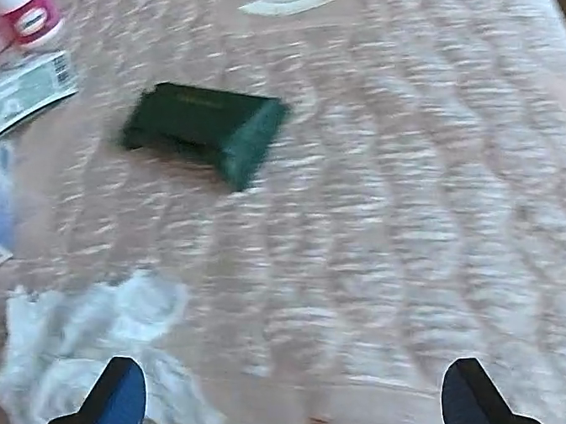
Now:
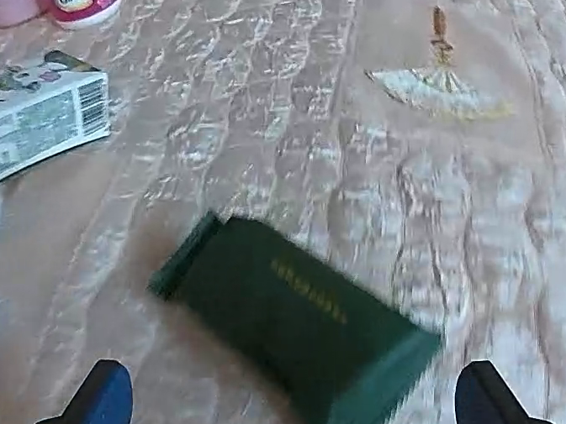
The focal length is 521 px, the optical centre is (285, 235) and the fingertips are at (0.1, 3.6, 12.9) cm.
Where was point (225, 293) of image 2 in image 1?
[158, 120]
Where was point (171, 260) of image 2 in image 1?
[126, 123]
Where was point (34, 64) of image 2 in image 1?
[17, 59]
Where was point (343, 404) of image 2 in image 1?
[232, 141]
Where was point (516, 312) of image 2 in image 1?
[347, 93]
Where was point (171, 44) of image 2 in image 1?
[104, 33]
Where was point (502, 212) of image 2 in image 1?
[331, 49]
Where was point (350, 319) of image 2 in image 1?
[231, 104]
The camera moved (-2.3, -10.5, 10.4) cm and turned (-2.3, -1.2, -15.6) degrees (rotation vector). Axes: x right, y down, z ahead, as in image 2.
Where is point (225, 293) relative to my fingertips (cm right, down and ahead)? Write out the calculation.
Same point in image 1: (158, 120)
Lens distortion: small
Corrected for the turn = (158, 120) rotated by (2.3, 1.2, 15.6) degrees = (207, 70)
Disparity in y = 70 - 293 = -223 px
Pixels from centre = 70 - 235 = -165 px
Depth = (focal length * move down - pixels from centre * move ahead) / disparity = (521 * (-10.5) - (-165) * 10.4) / (-223) = (-5470.5 - (-1716)) / (-223) = -3754.5 / (-223) = 16.8 cm
Right of the camera = (x - centre x) * depth / focal length = (225 - 285) * 16.8 / 521 = -1.9 cm
Down from the camera = (y - centre y) * depth / focal length = (293 - 235) * 16.8 / 521 = 1.9 cm
Offset = (right, down, depth) - fingertips = (-1.9, 1.9, 16.8) - (0.1, 3.6, 12.9) = (-2.0, -1.7, 3.9) cm
Is that point where the fingertips would close? no
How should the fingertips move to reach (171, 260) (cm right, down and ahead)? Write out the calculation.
Same point in image 1: (126, 123)
Lens distortion: small
Corrected for the turn = (126, 123) rotated by (2.3, 1.2, 15.6) degrees = (175, 64)
Disparity in y = 64 - 260 = -196 px
Pixels from centre = 64 - 235 = -171 px
Depth = (focal length * move down - pixels from centre * move ahead) / disparity = (521 * (-10.5) - (-171) * 10.4) / (-196) = (-5470.5 - (-1778.4)) / (-196) = -3692.1 / (-196) = 18.8 cm
Right of the camera = (x - centre x) * depth / focal length = (171 - 285) * 18.8 / 521 = -4.1 cm
Down from the camera = (y - centre y) * depth / focal length = (260 - 235) * 18.8 / 521 = 0.9 cm
Offset = (right, down, depth) - fingertips = (-4.1, 0.9, 18.8) - (0.1, 3.6, 12.9) = (-4.2, -2.7, 5.9) cm
Is that point where the fingertips would close? no
